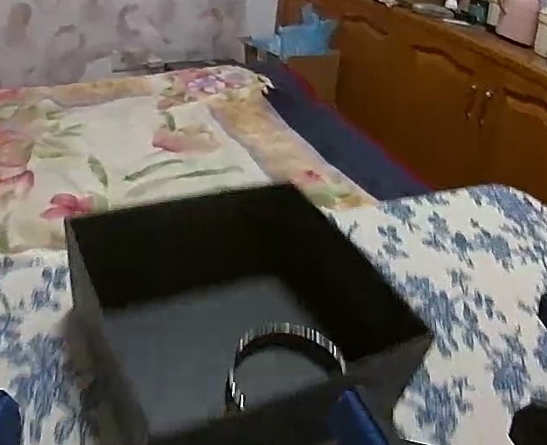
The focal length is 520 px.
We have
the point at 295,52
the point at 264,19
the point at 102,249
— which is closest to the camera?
the point at 102,249

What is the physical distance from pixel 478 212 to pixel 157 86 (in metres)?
1.06

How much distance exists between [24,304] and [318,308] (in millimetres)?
162

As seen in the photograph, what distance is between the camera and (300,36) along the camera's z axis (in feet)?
6.13

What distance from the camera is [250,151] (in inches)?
42.71

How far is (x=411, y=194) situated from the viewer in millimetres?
1031

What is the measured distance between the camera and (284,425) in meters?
0.19

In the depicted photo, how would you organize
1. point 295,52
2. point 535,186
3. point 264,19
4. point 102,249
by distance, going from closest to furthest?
1. point 102,249
2. point 535,186
3. point 295,52
4. point 264,19

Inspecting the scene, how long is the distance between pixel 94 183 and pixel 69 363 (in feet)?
2.36

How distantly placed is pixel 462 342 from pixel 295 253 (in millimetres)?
115

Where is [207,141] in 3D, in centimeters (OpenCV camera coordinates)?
(-13.8, -17.1, 109.1)

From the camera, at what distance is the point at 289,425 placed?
18.9 cm

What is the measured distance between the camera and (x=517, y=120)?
4.457 feet

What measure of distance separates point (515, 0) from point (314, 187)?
3.650 feet

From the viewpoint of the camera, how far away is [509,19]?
1.51 m

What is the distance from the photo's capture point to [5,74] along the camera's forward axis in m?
1.77

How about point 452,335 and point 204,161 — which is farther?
point 204,161

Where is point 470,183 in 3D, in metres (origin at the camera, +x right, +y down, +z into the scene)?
(0.615, -0.126, 1.540)

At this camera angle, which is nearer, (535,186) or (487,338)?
(487,338)

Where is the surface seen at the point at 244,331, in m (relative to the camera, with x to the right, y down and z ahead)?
(-0.015, 0.057, 0.270)

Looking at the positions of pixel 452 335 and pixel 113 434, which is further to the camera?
pixel 452 335

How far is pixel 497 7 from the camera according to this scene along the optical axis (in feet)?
5.22

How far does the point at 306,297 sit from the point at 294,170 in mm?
745
